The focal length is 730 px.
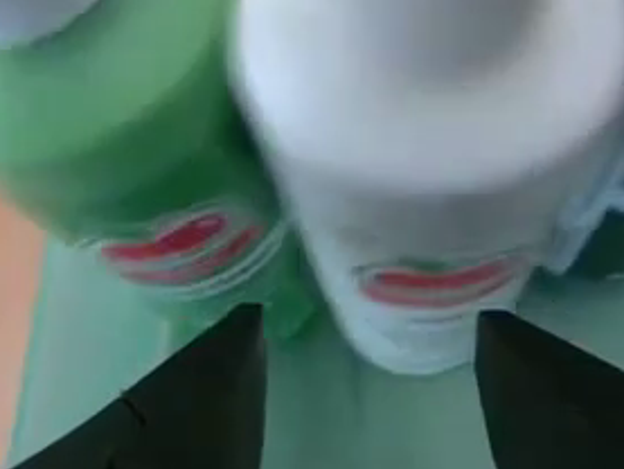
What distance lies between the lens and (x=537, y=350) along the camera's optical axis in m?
0.090

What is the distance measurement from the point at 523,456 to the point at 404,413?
0.117 meters

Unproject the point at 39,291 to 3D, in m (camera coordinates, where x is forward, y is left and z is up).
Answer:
(0.229, 0.086, -0.018)

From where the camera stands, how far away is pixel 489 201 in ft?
0.291

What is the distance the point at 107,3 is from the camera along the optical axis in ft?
0.290

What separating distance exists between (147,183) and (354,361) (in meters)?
0.125

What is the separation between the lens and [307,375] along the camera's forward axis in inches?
8.29

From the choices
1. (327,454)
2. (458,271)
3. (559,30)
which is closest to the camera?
(559,30)

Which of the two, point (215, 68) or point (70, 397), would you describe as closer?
point (215, 68)

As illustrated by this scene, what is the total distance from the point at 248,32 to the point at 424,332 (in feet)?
0.268

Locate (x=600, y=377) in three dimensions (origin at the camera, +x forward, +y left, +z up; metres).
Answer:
(0.081, -0.032, -0.016)

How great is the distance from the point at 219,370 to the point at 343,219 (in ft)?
0.091

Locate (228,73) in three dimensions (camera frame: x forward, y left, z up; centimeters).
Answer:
(9.5, 1.1, 2.1)

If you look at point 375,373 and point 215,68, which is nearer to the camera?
point 215,68

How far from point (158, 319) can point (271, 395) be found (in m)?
0.042

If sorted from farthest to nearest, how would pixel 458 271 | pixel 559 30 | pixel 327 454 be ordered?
pixel 327 454
pixel 458 271
pixel 559 30

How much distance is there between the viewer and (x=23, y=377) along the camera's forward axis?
0.221 m

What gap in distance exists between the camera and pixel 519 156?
0.274 ft

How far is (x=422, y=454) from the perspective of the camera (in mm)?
200

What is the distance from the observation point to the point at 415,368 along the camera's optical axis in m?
0.194

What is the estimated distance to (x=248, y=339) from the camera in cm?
9.4
